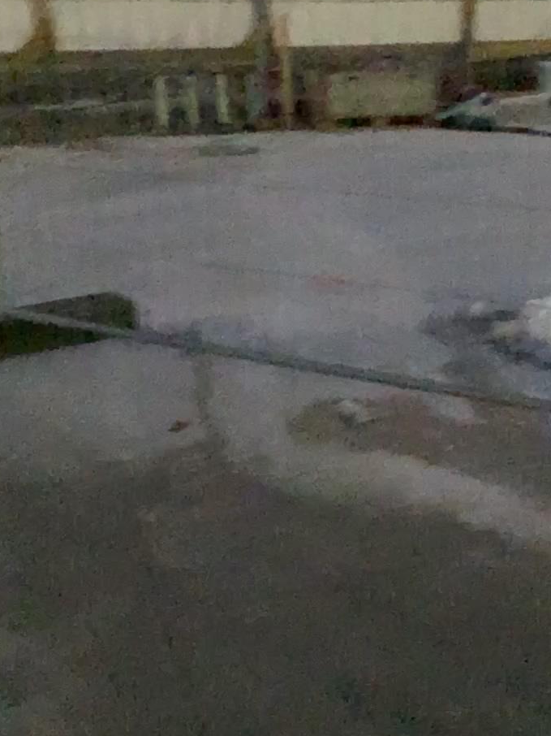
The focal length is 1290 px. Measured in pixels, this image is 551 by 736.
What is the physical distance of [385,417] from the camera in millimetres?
4242

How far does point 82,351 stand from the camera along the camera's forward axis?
496 centimetres

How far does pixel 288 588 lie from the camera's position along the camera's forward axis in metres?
3.14

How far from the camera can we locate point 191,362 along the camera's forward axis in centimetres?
482

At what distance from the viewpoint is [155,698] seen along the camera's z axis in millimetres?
2696

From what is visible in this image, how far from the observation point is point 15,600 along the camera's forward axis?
3.13m

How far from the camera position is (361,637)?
291cm

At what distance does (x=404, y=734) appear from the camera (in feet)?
8.35
